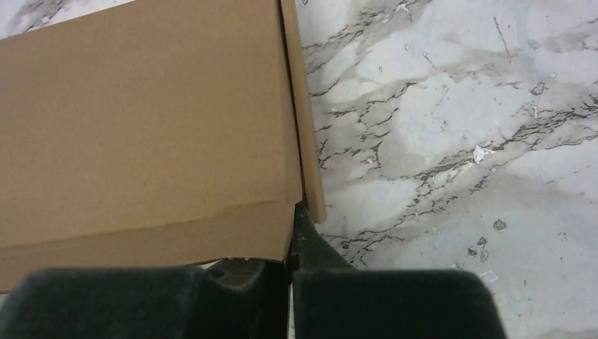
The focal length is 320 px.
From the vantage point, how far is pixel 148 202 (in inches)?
6.19

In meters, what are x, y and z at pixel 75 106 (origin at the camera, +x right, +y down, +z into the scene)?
(-0.121, -0.034, 0.175)

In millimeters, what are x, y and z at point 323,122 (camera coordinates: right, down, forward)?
(14, -26, 183)

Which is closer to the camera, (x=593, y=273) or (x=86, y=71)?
(x=593, y=273)

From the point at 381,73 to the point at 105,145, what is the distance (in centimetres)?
15.2

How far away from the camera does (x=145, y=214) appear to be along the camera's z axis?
0.514 ft

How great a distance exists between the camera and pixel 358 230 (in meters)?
0.17

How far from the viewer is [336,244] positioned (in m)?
0.17

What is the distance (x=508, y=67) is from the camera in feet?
0.54

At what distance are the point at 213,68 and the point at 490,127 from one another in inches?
5.71

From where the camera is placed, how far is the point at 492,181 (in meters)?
0.16

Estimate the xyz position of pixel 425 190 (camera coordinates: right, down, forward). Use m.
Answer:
(0.067, 0.011, 0.168)

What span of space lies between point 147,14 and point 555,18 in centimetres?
21.7

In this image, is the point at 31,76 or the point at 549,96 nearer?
the point at 549,96

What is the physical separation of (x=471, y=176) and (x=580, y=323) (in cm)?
8.4

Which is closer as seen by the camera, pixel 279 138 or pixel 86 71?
pixel 279 138

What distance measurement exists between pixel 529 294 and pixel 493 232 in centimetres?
3.4

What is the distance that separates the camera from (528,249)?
156 millimetres

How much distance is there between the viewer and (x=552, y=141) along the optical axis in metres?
0.16

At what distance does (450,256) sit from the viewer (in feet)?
0.54

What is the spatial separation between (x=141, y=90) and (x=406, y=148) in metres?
0.14
